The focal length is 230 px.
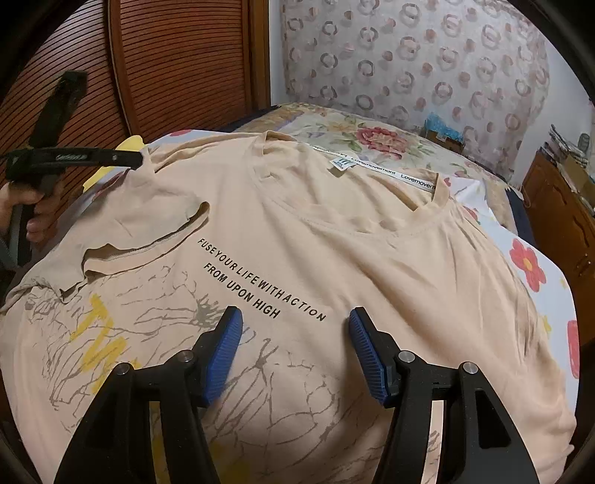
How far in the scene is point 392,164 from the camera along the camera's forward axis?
780 mm

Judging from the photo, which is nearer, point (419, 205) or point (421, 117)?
point (419, 205)

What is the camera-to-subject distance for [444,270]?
153 millimetres

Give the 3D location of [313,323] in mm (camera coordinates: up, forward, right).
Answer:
(-40, 129, 9)

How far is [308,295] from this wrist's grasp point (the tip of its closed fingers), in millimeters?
17

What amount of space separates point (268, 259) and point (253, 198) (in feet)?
0.23

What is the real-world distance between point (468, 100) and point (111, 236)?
197.5 centimetres

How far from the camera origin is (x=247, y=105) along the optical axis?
1.03 metres

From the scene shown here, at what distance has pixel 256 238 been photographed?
0.560 ft

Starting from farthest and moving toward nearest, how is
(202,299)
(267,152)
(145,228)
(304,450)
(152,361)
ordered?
(267,152) > (145,228) > (202,299) > (152,361) > (304,450)

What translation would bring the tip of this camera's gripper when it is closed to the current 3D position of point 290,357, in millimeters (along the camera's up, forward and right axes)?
(-20, -13, -5)

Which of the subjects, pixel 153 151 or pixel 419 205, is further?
pixel 153 151

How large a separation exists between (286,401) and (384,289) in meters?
0.09

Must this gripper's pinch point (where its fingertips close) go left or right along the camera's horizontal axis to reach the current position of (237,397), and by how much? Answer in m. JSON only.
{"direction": "left", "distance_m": 0.032}

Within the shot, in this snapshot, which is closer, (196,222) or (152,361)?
(152,361)

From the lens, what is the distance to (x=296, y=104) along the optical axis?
1.12m

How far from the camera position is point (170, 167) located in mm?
232

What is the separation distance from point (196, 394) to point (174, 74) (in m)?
0.99

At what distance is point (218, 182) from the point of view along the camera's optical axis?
21.3 cm

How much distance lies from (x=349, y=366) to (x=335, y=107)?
2026mm

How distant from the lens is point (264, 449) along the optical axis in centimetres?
8.3

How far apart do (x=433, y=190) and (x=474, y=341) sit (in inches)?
6.22

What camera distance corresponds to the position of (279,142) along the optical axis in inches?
10.50

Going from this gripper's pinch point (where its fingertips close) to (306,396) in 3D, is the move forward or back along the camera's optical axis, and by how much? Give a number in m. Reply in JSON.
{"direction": "back", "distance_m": 0.027}

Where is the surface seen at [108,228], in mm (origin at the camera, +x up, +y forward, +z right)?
(26, 174, -191)

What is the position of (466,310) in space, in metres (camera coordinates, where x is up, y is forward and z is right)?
(-0.041, 0.130, 0.120)

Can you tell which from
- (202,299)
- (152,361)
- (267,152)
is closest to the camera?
(152,361)
